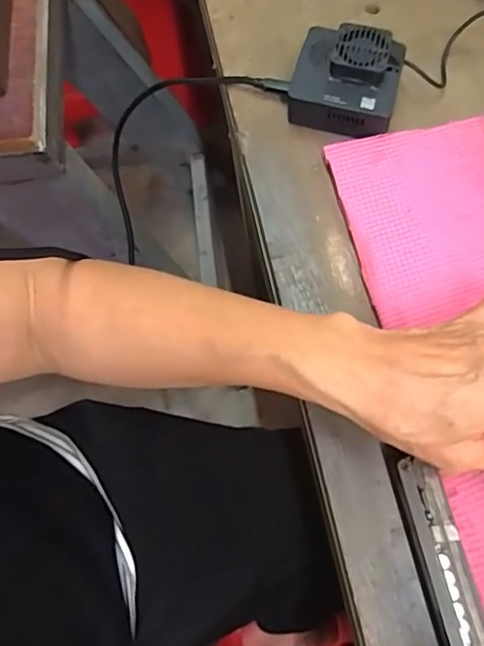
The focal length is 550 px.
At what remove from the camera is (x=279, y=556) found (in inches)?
22.34

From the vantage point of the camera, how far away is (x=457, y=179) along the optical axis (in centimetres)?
37.1

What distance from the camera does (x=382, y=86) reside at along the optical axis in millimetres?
371

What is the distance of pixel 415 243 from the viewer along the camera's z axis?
1.191ft

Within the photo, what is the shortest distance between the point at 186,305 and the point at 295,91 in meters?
0.185

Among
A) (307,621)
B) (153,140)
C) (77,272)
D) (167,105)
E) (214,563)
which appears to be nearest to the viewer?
(77,272)

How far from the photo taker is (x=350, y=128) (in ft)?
1.273

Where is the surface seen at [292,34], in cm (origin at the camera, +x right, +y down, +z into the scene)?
(4.2, -24.1, 43.0)

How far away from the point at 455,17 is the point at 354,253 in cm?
23.9

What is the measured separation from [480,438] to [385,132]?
22.4 centimetres

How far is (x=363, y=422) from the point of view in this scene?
11.06 inches

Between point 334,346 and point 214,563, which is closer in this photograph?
point 334,346

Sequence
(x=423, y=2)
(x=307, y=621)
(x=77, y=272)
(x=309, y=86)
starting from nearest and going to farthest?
1. (x=77, y=272)
2. (x=309, y=86)
3. (x=423, y=2)
4. (x=307, y=621)

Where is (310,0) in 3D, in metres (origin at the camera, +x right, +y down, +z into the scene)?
(0.058, -0.275, 0.434)

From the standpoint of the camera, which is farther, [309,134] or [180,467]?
[180,467]

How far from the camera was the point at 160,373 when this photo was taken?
1.094ft

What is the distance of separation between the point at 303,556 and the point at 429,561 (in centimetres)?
28.7

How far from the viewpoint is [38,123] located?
18.82 inches

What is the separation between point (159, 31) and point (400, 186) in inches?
39.37

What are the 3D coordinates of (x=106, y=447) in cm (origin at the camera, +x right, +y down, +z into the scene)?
(-12.9, 11.8, 57.4)

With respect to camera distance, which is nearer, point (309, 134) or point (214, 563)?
point (309, 134)

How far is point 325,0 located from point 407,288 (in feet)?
0.867

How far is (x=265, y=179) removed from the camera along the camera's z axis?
39.8cm
